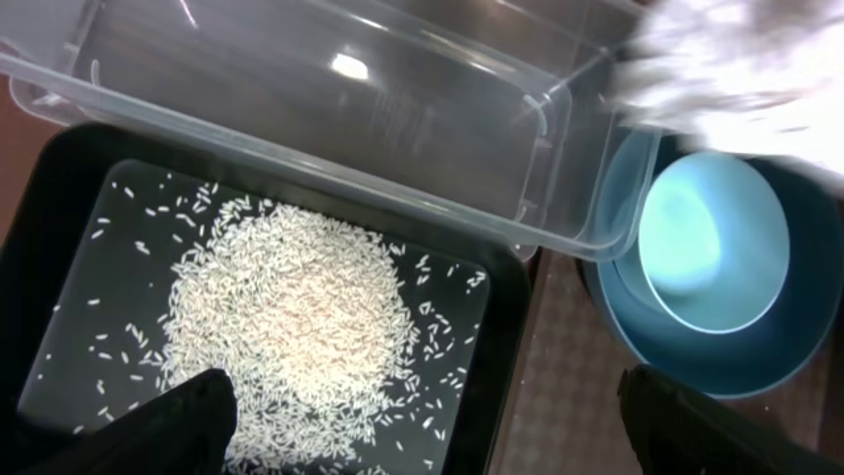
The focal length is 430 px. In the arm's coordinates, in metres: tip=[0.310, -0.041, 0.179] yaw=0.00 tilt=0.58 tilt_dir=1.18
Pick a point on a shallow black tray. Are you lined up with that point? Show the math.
Shallow black tray: at (86, 151)
Going straight down, the gripper lands at: (354, 313)
Error right in the image ≈ -0.149 m
Error up in the image ≈ 0.091 m
Image right, in the arm's axes = (cos(yaw), sin(yaw)) = (cos(0.00), sin(0.00)) = (1.000, 0.000)
Image up, in the arm's axes = (-sin(yaw), cos(yaw)) = (0.000, 1.000)
Move = error right * image right + error up * image up = -0.149 * (1.000, 0.000) + 0.091 * (0.000, 1.000) = (-0.149, 0.091) m
Target = tip + move = (0.310, -0.041) + (-0.149, 0.091) = (0.161, 0.050) m
Distance to move = sqrt((-0.149)^2 + 0.091^2) = 0.175 m
Lined up (within 0.02 m)? 0.175 >= 0.02, so no
